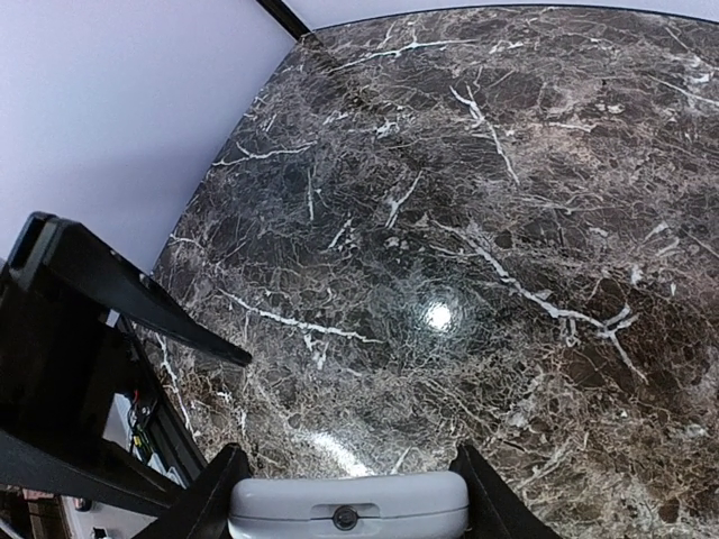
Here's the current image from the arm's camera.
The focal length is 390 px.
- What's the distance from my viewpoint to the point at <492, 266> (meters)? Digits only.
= 0.302
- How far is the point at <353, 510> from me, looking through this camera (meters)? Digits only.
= 0.068
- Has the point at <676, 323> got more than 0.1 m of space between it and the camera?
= yes
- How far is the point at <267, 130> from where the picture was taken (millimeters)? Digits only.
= 620
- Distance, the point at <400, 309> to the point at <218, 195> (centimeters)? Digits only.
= 42.8
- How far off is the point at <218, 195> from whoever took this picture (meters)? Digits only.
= 0.630
